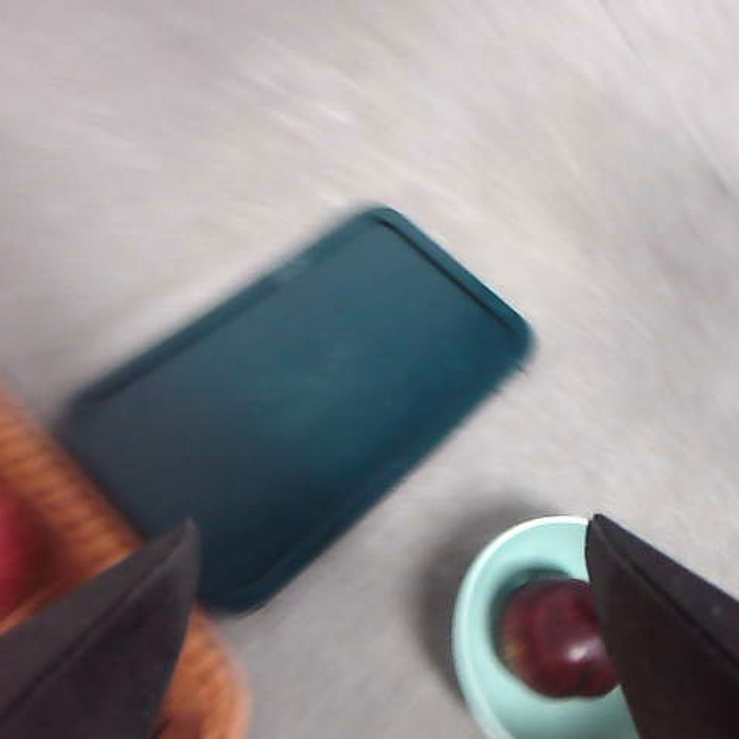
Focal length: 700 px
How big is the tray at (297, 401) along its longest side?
0.27 m
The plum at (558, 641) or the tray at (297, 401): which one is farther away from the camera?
the tray
